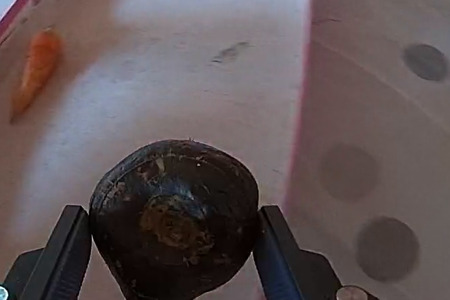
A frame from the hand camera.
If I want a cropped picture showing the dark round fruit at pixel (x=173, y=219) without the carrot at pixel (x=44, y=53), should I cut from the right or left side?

left

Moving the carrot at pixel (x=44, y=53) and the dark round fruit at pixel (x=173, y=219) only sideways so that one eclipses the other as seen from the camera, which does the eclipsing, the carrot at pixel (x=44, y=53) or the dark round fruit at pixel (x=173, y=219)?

the dark round fruit

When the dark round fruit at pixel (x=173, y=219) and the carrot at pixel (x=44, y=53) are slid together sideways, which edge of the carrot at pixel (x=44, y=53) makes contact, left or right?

right

